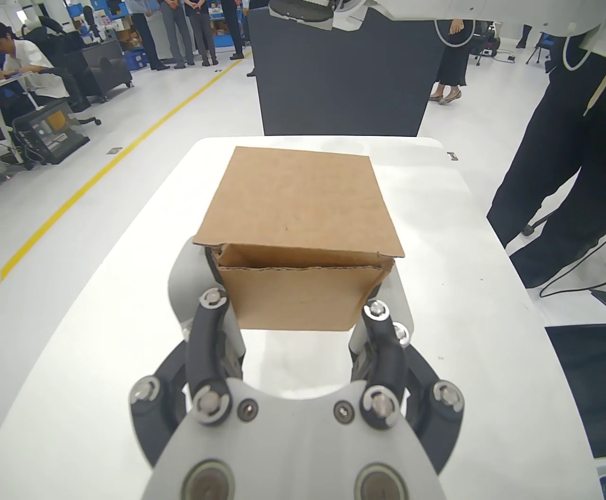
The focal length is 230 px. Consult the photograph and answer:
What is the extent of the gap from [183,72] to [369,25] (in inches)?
185.84

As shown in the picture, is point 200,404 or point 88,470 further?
point 88,470

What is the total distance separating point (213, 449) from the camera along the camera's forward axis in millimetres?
52

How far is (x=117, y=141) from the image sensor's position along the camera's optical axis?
7.266 ft

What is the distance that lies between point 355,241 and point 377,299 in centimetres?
2.5

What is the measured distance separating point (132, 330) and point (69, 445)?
12.3 centimetres

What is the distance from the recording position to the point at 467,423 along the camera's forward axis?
7.40 inches

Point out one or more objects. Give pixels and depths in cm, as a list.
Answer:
- carton (298, 222): 9.4 cm

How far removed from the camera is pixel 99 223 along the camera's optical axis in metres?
1.420

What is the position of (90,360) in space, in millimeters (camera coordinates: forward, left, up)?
(247, 239, -125)

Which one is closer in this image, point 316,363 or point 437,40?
point 316,363

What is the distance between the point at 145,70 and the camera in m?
4.469

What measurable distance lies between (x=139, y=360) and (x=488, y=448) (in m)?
0.351

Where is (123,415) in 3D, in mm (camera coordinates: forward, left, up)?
(211, 172, -162)

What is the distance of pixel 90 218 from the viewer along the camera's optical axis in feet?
4.768

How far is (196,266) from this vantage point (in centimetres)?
9.0

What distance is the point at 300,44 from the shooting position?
2.716ft

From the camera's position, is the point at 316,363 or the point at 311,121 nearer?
the point at 316,363
